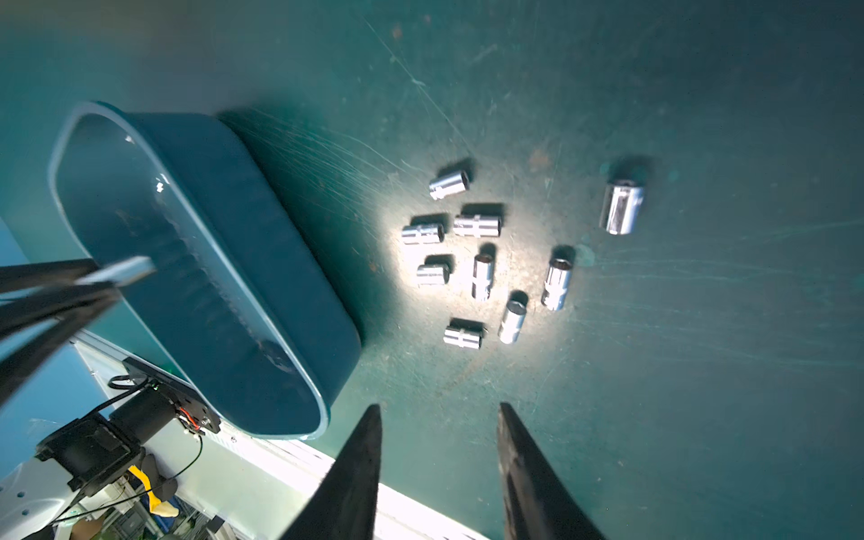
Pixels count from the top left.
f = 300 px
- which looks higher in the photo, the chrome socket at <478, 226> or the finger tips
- the chrome socket at <478, 226>
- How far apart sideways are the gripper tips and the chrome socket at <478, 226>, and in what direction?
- 1.0 in right
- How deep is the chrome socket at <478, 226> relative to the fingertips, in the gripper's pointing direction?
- approximately 3.8 in
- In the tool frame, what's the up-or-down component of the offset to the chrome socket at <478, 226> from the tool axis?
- 1.1 in up
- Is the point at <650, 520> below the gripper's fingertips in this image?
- yes
